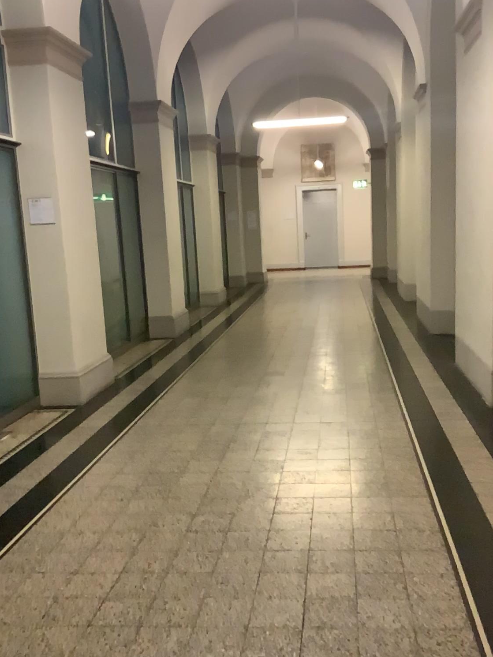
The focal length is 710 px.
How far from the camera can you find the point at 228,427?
4.97 metres

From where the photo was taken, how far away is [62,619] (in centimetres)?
270

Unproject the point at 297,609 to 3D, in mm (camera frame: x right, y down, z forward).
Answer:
(193, 1059, 2655)

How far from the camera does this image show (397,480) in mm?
3871

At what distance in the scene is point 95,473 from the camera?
424cm

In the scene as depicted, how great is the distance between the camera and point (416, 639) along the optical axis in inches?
95.2

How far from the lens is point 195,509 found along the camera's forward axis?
3.64 meters

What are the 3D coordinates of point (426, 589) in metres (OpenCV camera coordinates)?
(0.70, 1.02, 2.73)

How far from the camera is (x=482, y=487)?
368 cm

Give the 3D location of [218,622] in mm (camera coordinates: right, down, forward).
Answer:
(-104, 1084, 2605)

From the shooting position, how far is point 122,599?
2816 mm

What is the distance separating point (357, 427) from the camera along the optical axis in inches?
190
